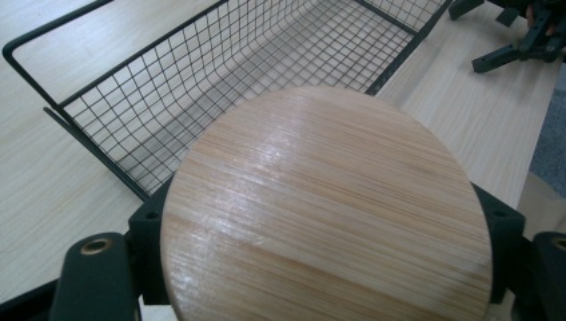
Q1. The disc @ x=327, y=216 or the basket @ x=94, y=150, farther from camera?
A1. the basket

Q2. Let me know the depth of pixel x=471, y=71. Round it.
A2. 35 cm

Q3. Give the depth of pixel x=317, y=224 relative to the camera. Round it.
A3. 6 cm

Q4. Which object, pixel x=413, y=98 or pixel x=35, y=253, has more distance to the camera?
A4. pixel x=413, y=98

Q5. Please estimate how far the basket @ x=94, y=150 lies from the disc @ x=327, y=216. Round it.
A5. 22 cm

